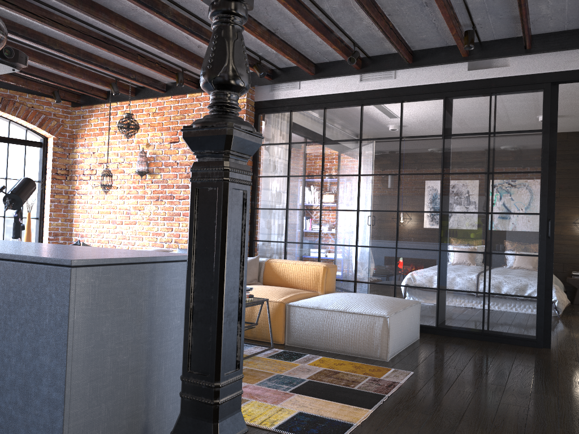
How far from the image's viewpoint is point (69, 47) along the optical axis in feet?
16.5

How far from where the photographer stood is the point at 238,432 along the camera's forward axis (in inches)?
63.3

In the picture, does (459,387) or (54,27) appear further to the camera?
(54,27)

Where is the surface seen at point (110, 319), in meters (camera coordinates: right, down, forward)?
(-0.56, 0.31, 1.57)

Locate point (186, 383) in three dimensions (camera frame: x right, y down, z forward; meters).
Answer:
(-0.32, 0.52, 1.58)

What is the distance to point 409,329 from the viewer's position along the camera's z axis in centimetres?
420

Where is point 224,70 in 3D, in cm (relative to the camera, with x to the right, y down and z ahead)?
(-20, -47, 157)

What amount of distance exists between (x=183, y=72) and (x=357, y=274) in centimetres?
296

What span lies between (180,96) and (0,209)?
39.3 metres

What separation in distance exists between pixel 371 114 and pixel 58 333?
4.34 m

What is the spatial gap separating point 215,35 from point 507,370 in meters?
3.19

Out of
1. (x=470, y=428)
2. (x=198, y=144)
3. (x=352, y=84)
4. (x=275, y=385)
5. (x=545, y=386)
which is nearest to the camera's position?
(x=198, y=144)

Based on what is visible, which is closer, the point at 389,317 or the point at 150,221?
the point at 389,317

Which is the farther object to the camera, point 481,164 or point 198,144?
point 481,164

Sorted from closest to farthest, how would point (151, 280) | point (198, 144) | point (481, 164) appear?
point (198, 144) → point (151, 280) → point (481, 164)

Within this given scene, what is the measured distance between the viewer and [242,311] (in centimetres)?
164

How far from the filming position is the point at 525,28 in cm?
393

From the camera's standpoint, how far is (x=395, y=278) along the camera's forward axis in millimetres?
5066

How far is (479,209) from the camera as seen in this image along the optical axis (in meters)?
4.72

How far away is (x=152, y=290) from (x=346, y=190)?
3820mm

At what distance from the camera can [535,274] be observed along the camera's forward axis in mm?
4481

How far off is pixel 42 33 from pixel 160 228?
99.3 inches

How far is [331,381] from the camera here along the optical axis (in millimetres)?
3168
